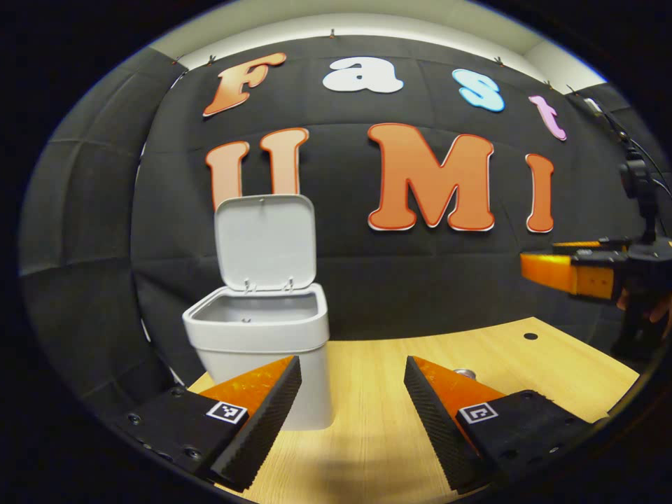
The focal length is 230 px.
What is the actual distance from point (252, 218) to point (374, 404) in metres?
0.531

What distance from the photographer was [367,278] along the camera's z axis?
0.625 metres

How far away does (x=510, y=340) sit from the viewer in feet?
1.637

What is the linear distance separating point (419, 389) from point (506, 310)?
31.07 inches

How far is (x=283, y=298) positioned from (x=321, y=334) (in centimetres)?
20.8

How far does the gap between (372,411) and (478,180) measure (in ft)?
2.358

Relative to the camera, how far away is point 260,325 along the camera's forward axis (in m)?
0.278

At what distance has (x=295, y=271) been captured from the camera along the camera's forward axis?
48.1cm

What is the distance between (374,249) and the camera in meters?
0.601

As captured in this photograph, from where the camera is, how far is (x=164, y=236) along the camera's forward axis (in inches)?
23.57

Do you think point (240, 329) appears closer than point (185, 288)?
Yes

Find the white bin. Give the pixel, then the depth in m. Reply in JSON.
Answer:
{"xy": [261, 335], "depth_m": 0.280}

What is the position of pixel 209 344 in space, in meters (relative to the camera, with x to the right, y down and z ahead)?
(-0.195, 0.157, 0.273)

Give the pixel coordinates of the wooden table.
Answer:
(379, 434)

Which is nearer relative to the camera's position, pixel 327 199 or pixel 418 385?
pixel 418 385

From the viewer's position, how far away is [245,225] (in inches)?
17.63

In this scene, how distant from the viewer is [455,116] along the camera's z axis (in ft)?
1.592

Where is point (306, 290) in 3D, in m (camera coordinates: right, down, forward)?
(-0.065, 0.094, 0.477)
